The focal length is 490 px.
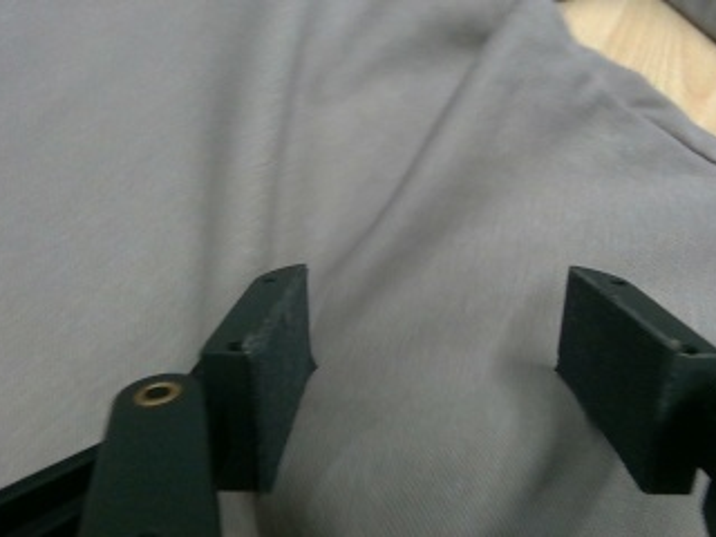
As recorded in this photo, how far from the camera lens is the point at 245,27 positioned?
0.178 m

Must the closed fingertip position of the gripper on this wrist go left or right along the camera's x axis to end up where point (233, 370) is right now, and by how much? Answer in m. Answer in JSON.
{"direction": "left", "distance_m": 0.035}

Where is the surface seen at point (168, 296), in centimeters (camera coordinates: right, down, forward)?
(-4.5, 0.7, 12.1)

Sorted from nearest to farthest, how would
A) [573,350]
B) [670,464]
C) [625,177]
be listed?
[670,464] < [573,350] < [625,177]

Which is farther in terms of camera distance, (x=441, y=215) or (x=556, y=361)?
(x=441, y=215)

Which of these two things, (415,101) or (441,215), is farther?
(415,101)

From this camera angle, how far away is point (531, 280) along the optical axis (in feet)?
0.410

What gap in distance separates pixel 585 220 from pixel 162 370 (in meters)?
0.117

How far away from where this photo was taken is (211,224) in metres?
0.132

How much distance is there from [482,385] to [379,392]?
0.030m

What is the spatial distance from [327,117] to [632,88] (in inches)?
4.28

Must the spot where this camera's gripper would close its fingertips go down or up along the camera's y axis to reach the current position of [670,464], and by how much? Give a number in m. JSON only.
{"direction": "down", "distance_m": 0.022}

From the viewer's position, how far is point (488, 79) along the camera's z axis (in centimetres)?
16.7

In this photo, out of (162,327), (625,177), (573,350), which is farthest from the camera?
(625,177)

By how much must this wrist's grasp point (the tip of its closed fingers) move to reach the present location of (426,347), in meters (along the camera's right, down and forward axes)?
(-0.002, 0.012, 0.004)

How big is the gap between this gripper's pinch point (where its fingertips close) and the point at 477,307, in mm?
15

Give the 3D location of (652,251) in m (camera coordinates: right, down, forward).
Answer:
(0.083, -0.005, 0.130)

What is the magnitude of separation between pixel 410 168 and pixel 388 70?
0.046 meters

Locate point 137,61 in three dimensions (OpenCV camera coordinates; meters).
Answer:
(-0.073, -0.069, 0.166)

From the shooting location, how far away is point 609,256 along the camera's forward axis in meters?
0.124

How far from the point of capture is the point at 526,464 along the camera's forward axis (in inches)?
3.67

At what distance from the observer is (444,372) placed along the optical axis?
0.371ft

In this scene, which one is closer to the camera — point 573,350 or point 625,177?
point 573,350

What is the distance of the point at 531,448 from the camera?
0.293 feet

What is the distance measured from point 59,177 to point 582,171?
15.2 cm

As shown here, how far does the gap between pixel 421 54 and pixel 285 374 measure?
13.6 cm

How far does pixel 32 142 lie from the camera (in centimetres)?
14.6
